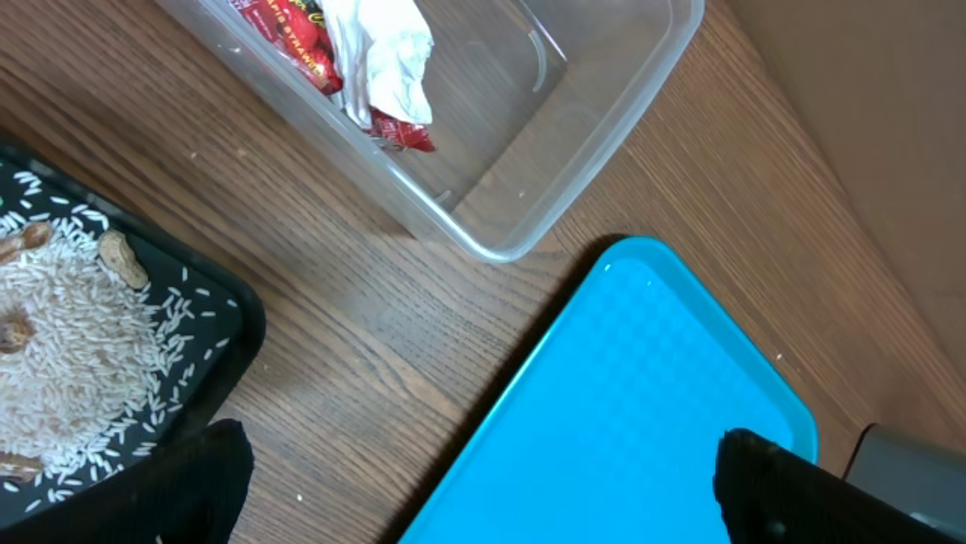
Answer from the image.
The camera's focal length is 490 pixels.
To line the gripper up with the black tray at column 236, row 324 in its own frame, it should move 12 cm left and 6 cm down.
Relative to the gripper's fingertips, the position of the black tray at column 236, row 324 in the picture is higher.
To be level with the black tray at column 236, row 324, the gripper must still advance 13 cm.
